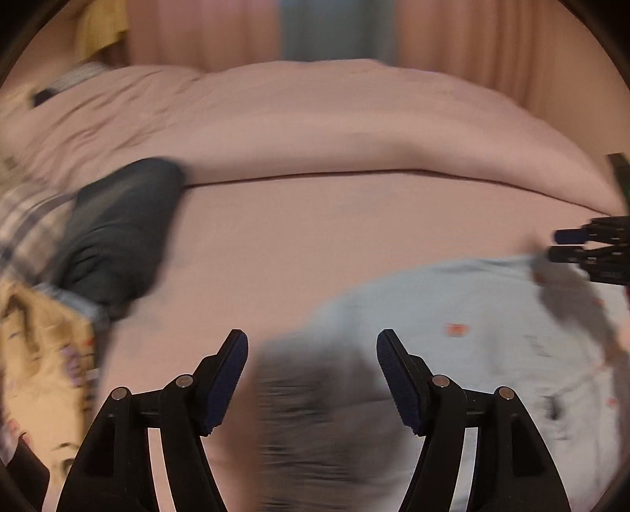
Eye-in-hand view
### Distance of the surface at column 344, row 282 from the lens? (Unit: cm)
21.5

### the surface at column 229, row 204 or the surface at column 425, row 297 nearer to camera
surface at column 425, row 297

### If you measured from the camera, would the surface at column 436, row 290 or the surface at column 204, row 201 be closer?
surface at column 436, row 290

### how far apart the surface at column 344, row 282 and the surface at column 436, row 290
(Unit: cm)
8.7

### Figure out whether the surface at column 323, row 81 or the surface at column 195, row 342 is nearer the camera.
surface at column 195, row 342

